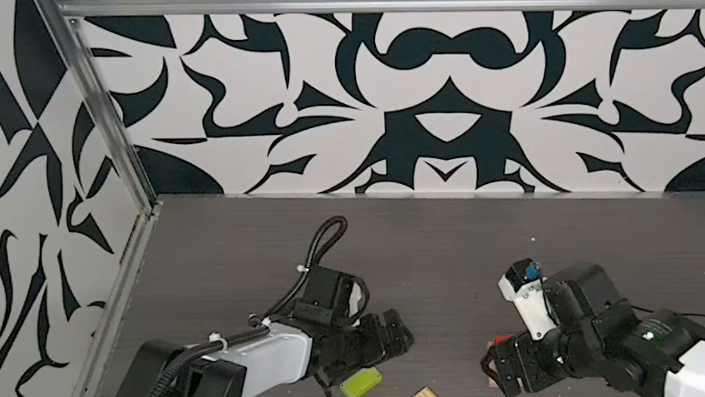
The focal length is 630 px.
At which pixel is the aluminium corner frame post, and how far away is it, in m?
(125, 145), 1.167 m
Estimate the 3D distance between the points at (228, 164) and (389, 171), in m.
0.31
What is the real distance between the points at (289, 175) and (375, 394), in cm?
50.4
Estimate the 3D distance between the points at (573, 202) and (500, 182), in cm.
15.3
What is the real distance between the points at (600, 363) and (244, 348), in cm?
33.9
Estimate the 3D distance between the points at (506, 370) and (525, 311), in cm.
7.2
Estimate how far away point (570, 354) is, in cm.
67.6
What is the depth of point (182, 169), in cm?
122.2
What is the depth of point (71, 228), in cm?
103.3
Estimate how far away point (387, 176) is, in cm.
124.3
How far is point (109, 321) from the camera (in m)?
1.12
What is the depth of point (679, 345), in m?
0.57
